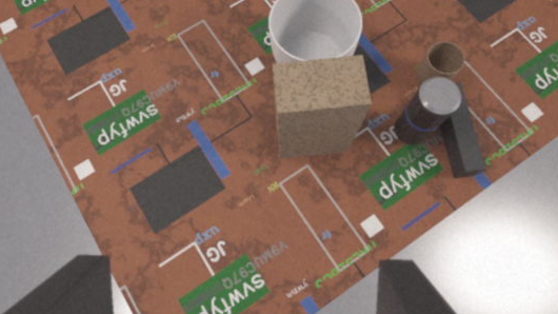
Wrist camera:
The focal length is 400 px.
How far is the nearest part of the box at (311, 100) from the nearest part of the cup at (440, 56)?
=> 13.6 cm
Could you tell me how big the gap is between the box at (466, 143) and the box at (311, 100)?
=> 15.0 cm
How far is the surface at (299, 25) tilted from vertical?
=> 14 degrees
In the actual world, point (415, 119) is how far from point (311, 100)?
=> 17.9 cm
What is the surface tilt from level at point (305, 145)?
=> 90 degrees
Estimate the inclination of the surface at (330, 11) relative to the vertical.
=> 5 degrees
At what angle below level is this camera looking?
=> 74 degrees
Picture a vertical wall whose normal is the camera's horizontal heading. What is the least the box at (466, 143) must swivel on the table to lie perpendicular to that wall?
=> 4 degrees
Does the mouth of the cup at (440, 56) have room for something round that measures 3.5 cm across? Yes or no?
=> yes
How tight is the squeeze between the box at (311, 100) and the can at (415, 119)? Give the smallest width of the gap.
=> 7.8 cm
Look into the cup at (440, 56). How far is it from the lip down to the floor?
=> 6.0 cm
